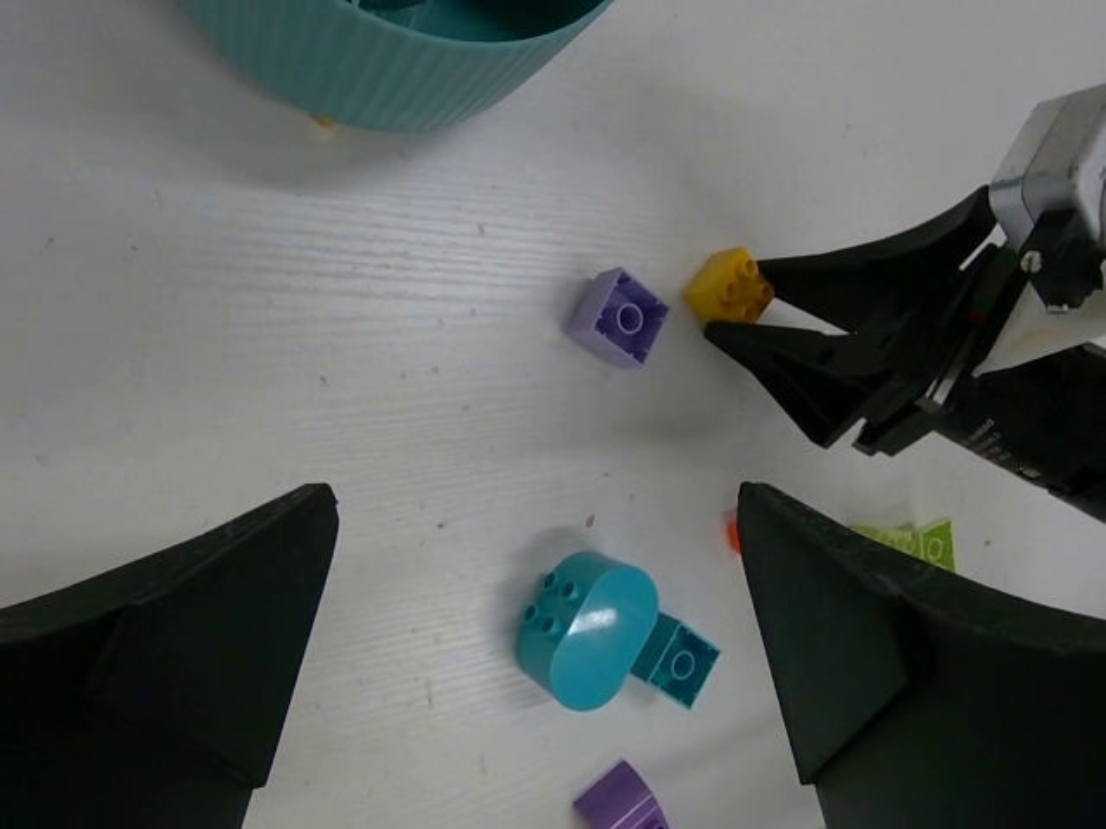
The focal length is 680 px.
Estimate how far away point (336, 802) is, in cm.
26.0
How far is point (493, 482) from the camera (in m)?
0.29
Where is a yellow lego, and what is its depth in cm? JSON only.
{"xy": [728, 292], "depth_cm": 32.4}
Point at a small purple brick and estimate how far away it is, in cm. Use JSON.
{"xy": [616, 323], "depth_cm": 29.0}
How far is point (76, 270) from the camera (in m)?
0.22
